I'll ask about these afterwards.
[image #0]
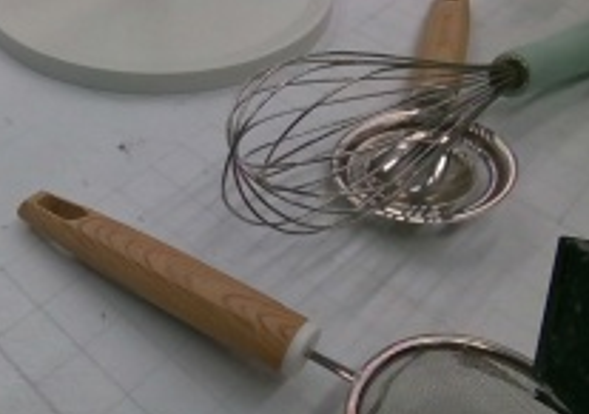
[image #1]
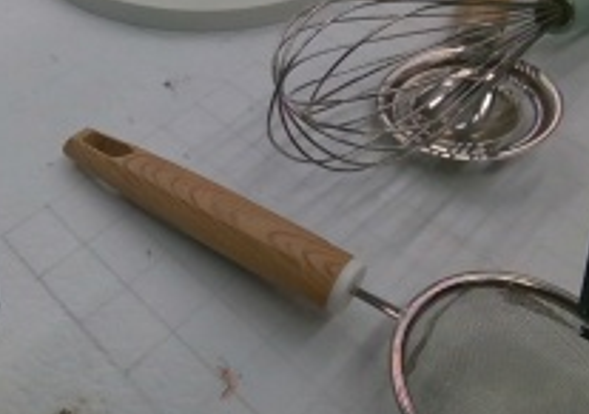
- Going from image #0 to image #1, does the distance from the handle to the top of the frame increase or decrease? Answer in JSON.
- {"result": "decrease"}
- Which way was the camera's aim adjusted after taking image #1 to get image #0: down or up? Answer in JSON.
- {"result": "up"}
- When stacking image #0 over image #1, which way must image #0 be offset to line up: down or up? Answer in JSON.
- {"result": "up"}
